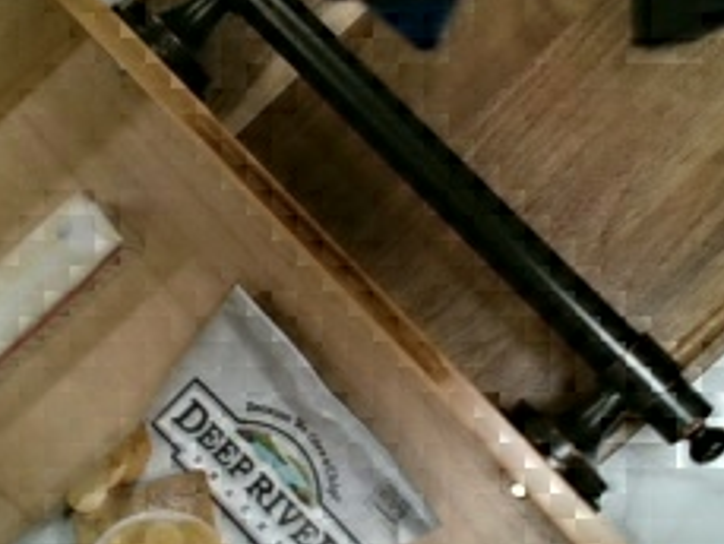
Depth check: which is nearer the camera, the surface at (1, 188) or the surface at (431, 143)?
the surface at (431, 143)
Measure the surface at (431, 143) to the surface at (346, 517), straight line.
about 15.1 cm
Using depth, how far is the surface at (390, 504) from the surface at (226, 371)?
about 8.7 cm
